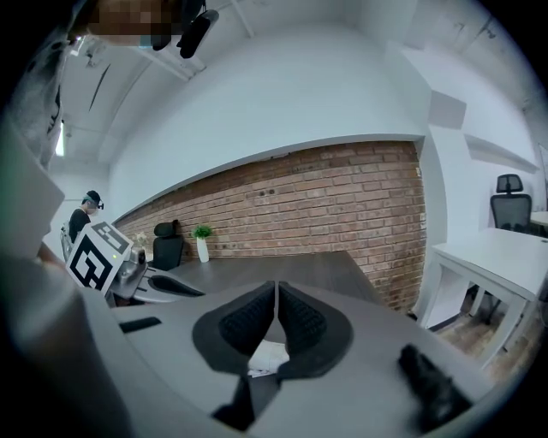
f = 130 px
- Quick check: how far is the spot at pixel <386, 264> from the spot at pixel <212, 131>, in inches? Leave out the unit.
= 63.4
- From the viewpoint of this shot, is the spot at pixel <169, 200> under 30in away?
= No
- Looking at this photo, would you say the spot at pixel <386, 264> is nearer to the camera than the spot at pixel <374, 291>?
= No
